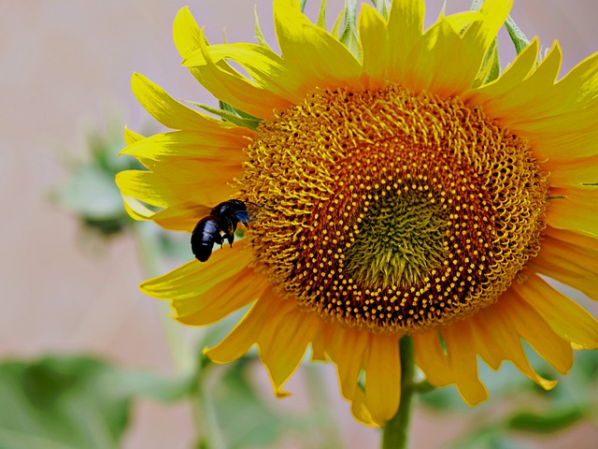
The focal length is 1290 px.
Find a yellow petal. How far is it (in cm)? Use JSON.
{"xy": [192, 147], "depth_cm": 52.4}
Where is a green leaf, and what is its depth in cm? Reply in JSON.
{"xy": [546, 420], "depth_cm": 69.6}
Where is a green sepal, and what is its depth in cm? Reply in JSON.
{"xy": [230, 115], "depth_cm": 51.5}
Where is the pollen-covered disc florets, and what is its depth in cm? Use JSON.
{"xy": [391, 206], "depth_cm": 52.1}
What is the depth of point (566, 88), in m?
0.477
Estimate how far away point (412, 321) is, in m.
0.535
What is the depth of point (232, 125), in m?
0.518
